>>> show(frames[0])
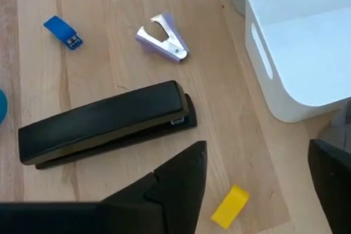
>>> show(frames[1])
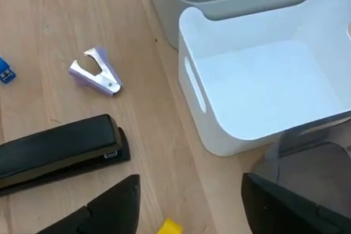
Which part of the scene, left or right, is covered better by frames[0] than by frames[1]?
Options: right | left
left
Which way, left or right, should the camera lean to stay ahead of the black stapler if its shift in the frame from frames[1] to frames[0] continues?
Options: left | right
right
